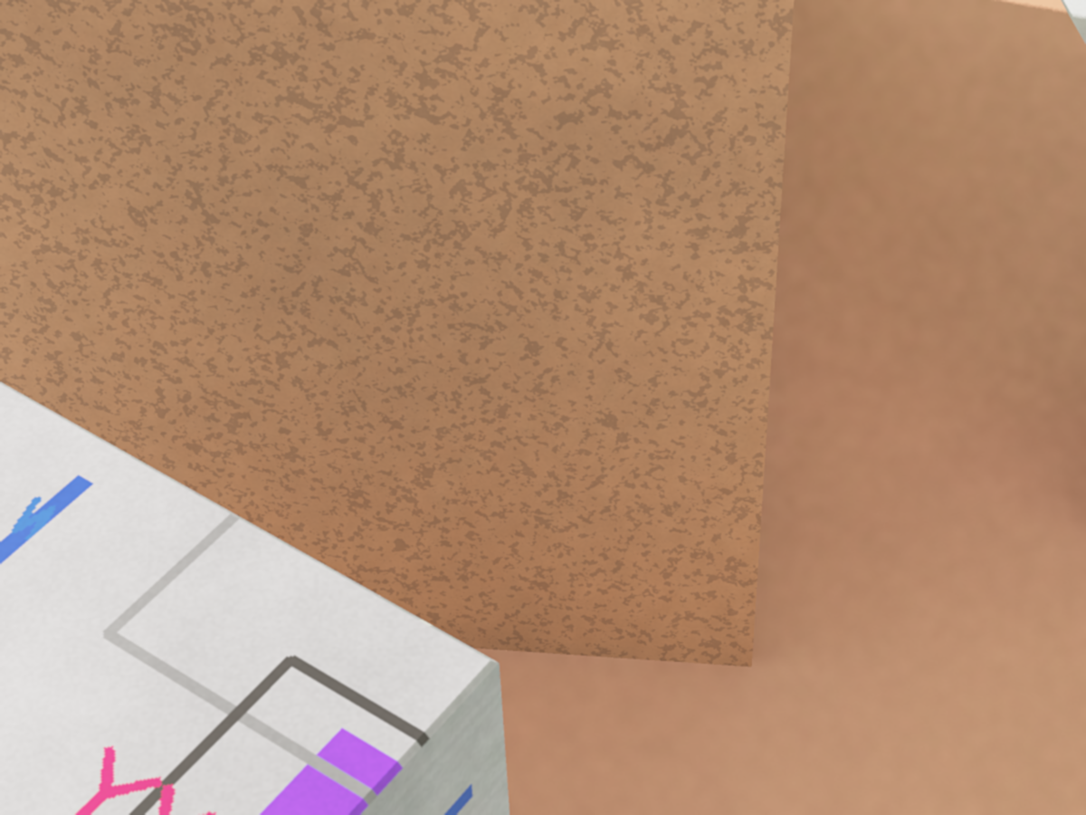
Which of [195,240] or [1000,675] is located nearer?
[195,240]

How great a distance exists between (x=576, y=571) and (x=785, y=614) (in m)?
0.061

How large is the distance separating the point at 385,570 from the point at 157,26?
0.516ft

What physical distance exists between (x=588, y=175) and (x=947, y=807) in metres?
0.176

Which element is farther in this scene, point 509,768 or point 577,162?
point 509,768

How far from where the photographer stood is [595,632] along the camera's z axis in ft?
1.723

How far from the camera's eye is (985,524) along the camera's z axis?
558 mm

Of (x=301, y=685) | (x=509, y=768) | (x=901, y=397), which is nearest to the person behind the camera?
(x=301, y=685)

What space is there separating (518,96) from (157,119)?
0.072 metres

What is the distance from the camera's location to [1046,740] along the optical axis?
511 mm

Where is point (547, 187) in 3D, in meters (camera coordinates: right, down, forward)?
(0.001, -0.043, 0.428)

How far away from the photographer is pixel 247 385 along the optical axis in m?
0.477

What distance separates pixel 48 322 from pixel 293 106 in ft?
0.283

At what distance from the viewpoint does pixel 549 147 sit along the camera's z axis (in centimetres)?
42.1

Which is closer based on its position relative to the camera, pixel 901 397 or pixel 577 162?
pixel 577 162

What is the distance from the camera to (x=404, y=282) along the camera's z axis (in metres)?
0.450

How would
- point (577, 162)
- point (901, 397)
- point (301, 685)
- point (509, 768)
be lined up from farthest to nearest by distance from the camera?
1. point (901, 397)
2. point (509, 768)
3. point (577, 162)
4. point (301, 685)

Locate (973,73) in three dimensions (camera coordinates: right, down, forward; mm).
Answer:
(136, -106, 692)

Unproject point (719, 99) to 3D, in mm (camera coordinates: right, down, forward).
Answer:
(33, -58, 408)

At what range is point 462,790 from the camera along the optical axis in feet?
0.928

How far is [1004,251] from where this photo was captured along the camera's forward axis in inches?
24.87

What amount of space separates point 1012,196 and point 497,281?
253 millimetres

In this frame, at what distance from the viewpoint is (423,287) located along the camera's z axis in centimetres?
45.1
